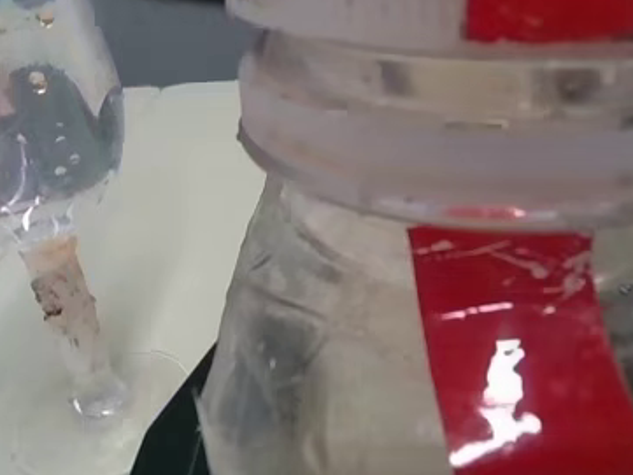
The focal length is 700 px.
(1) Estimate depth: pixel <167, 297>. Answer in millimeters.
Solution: 343 millimeters
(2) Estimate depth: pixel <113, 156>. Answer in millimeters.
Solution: 219 millimeters
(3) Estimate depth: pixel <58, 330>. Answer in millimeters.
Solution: 243 millimeters
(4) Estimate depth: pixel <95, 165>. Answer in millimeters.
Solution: 212 millimeters
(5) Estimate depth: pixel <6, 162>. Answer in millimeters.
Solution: 198 millimeters
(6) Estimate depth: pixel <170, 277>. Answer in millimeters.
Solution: 357 millimeters
